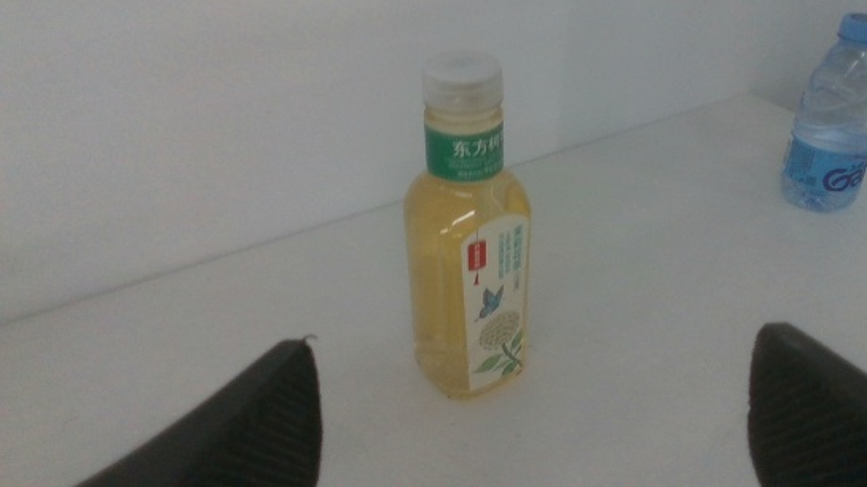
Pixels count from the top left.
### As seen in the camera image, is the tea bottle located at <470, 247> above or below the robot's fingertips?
above

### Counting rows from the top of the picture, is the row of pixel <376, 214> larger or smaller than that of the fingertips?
smaller

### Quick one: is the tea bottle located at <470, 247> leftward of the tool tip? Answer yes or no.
yes

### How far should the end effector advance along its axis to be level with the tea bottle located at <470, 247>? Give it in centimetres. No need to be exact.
24

